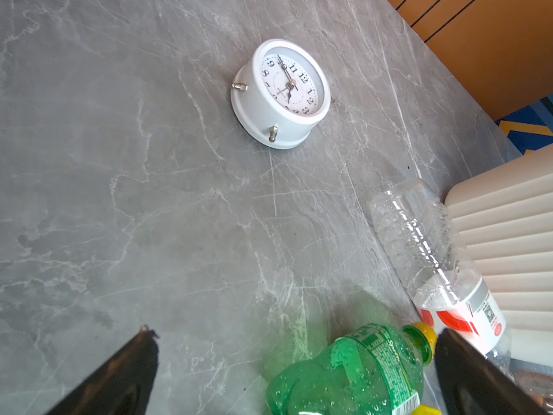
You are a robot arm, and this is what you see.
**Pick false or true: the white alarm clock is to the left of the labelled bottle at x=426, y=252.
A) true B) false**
A)

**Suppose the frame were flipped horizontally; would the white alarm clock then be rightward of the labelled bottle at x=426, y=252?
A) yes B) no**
A)

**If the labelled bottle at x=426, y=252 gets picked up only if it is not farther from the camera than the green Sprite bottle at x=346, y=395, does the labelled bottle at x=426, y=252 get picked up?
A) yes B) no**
B)

